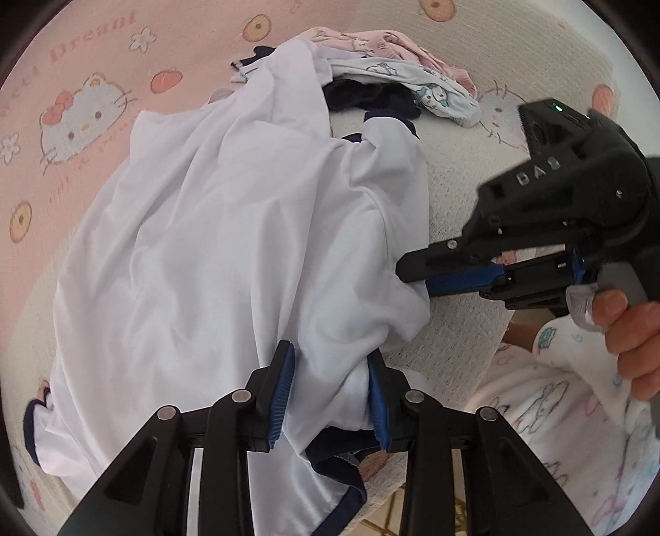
Tell me the distance from the viewpoint to the bed at [454, 215]. [mm]
Answer:
198 mm.
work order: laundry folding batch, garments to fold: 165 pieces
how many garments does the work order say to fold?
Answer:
165 pieces
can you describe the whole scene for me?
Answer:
a white piece of clothing with navy edging lies on a pink and cream surface printed with hello kitty, and a few more crumpled clothes sit behind it. black gripper jaws with blue pads reach in from the bottom, and a hand on the right holds a similar gripper. someone in patterned white clothing is partly visible at the lower right.
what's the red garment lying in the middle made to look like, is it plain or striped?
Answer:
it's white, not red, and mostly plain
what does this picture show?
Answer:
a white garment with dark navy trim is spread on a hello kitty patterned surface, with black gripper jaws in front and another hand-held gripper on the right.
